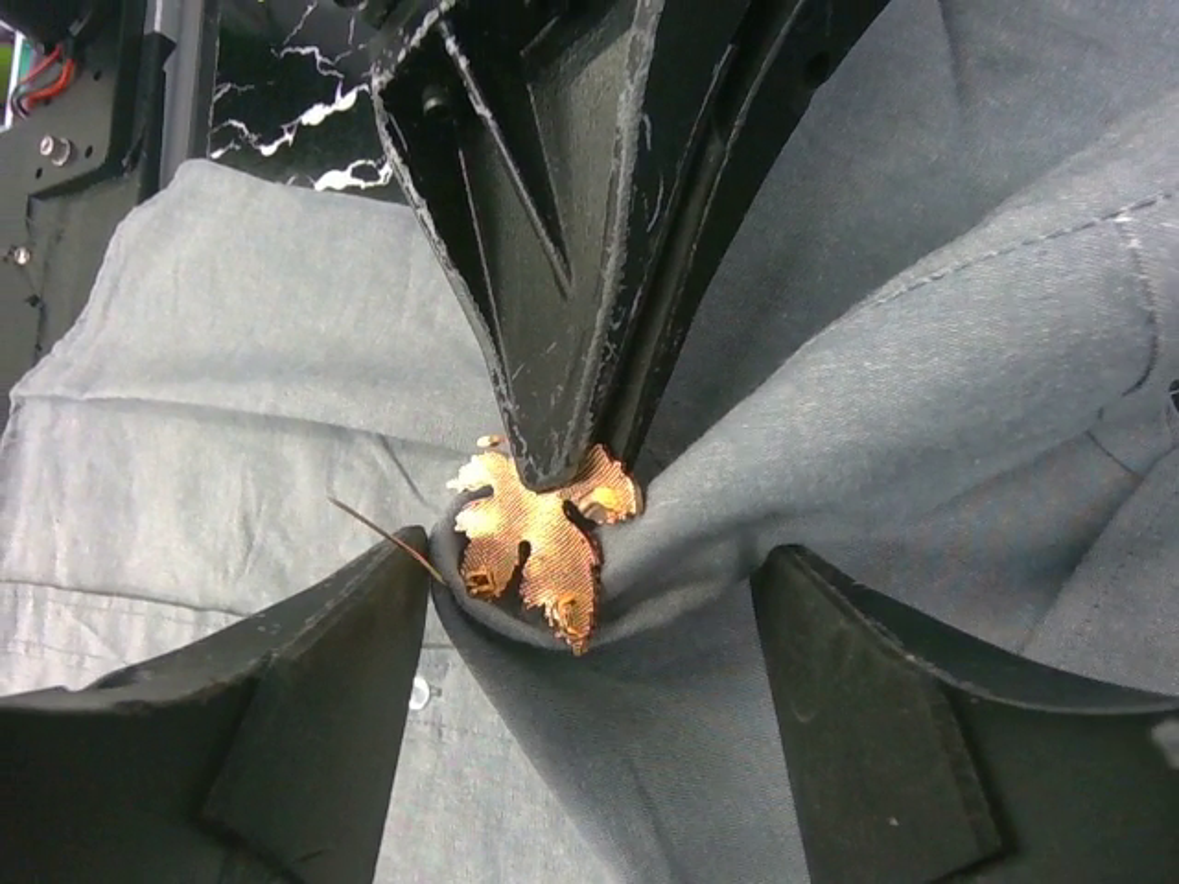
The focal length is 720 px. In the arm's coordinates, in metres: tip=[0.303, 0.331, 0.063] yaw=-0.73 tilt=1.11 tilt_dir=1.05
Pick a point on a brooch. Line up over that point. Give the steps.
Brooch: at (544, 535)
Going straight down, the gripper lands at: (588, 543)
Error right in the image: about -0.001 m
Error up in the image: about 0.001 m
Image right, in the arm's axes = (cos(yaw), sin(yaw)) = (cos(-0.73), sin(-0.73)) = (0.745, -0.667)
Image up, in the arm's axes = (-sin(yaw), cos(yaw)) = (0.667, 0.745)
Move = error right * image right + error up * image up = -0.001 * (0.745, -0.667) + 0.001 * (0.667, 0.745) = (0.000, 0.001) m
Goal = tip + move = (0.303, 0.331) + (0.000, 0.001) = (0.303, 0.332) m
Distance to move = sqrt(0.000^2 + 0.001^2) = 0.001 m
Lined up already (within 0.02 m)? 0.001 < 0.02, so yes
